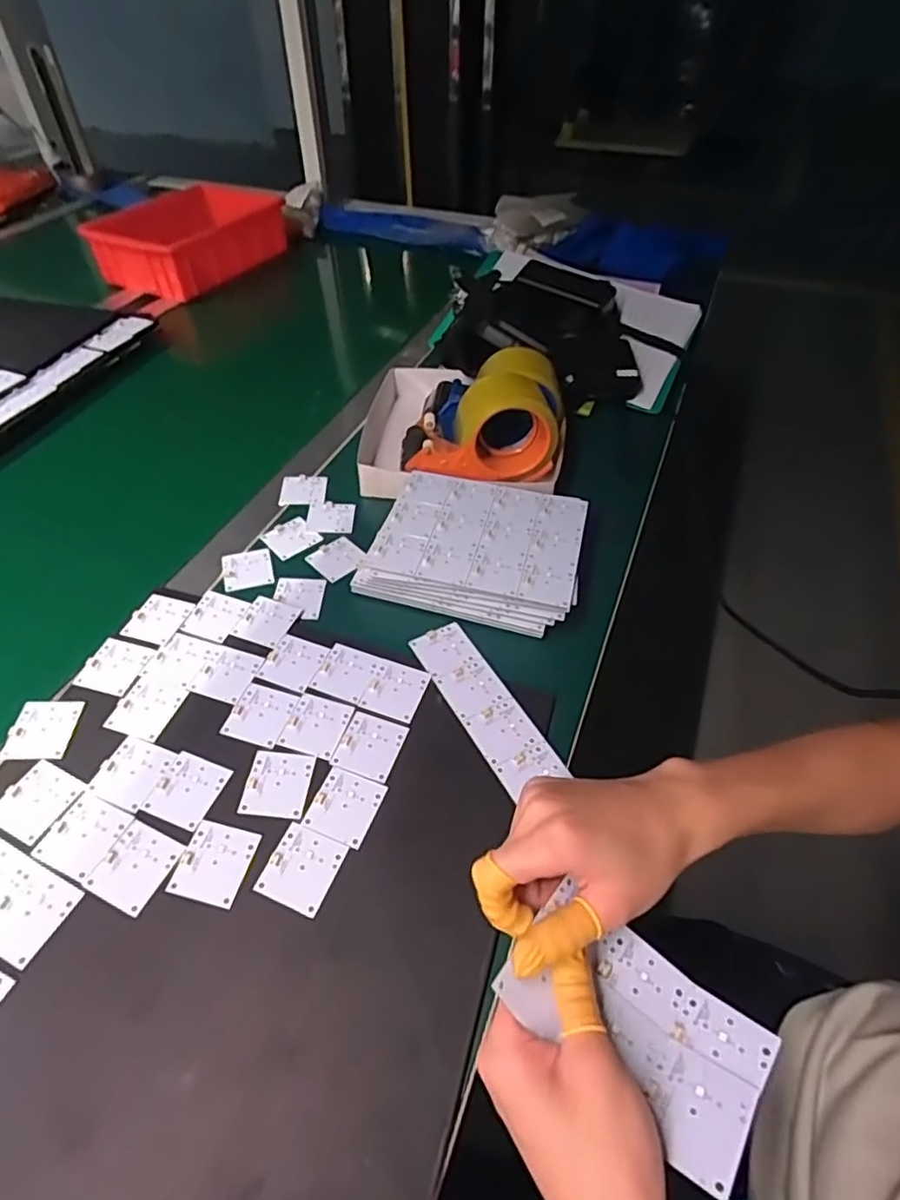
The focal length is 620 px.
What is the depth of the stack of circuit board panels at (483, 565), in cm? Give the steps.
Opposite edges: (365, 553), (575, 602)
Actual size: about 20.3 cm
Size in pixels = sqrt((575 - 365)^2 + (602 - 553)^2) = 216 px
Depth = focal length * actual size / size in pixels = 620 * 20.3 / 216 = 58.3 cm
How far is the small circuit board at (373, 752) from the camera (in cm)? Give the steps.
Opposite edges: (382, 718), (356, 774)
Actual size: about 4.7 cm
Size in pixels = sqrt((382 - 356)^2 + (774 - 718)^2) = 62 px
Depth = focal length * actual size / size in pixels = 620 * 4.7 / 62 = 47.0 cm
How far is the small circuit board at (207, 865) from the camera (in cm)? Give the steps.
Opposite edges: (230, 826), (197, 902)
Actual size: about 5.5 cm
Size in pixels = sqrt((230 - 197)^2 + (902 - 826)^2) = 83 px
Depth = focal length * actual size / size in pixels = 620 * 5.5 / 83 = 41.1 cm
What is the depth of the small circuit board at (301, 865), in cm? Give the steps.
Opposite edges: (318, 834), (282, 905)
Actual size: about 5.3 cm
Size in pixels = sqrt((318 - 282)^2 + (905 - 834)^2) = 80 px
Depth = focal length * actual size / size in pixels = 620 * 5.3 / 80 = 41.1 cm
